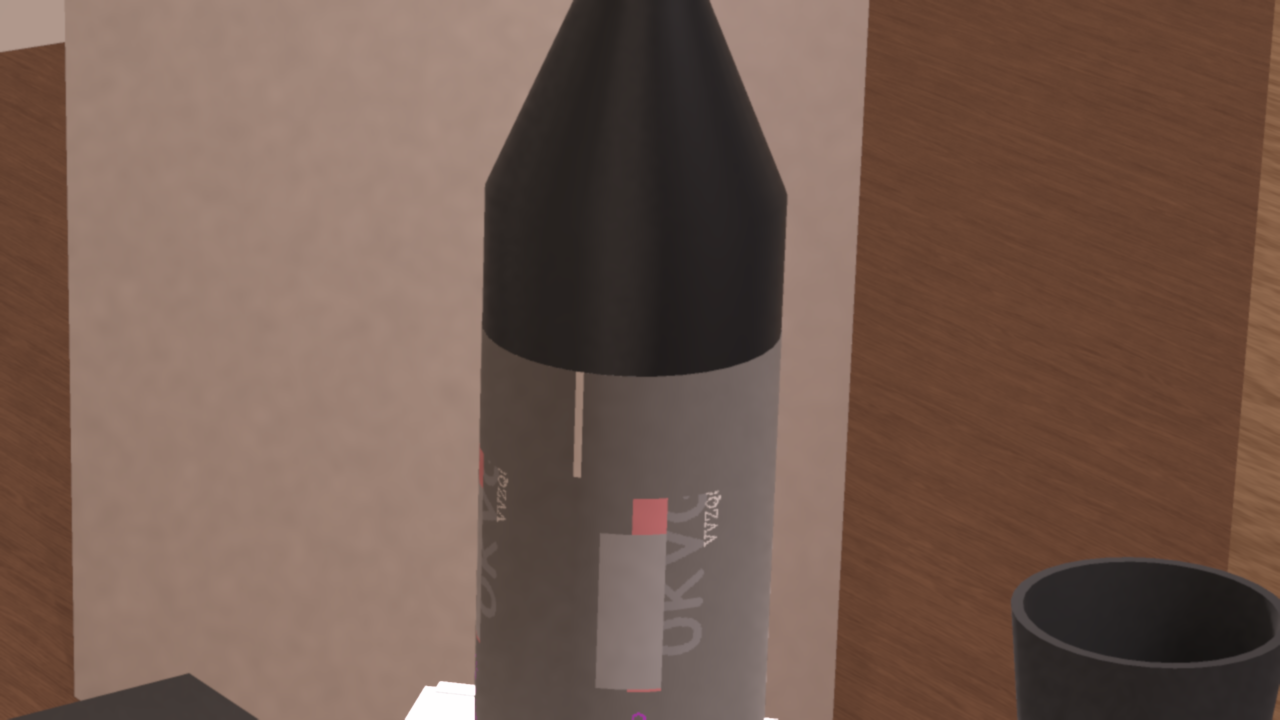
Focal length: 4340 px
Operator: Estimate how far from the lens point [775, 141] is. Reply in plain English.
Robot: The depth of point [775, 141] is 10.9 ft.
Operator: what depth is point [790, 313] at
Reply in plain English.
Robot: In camera coordinates, point [790, 313] has a depth of 11.1 ft.
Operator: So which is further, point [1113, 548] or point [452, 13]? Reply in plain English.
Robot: Between point [1113, 548] and point [452, 13], the object deeper in the scene is point [1113, 548].
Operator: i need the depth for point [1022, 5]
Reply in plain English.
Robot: Looking through the camera, point [1022, 5] is about 21.5 ft away.
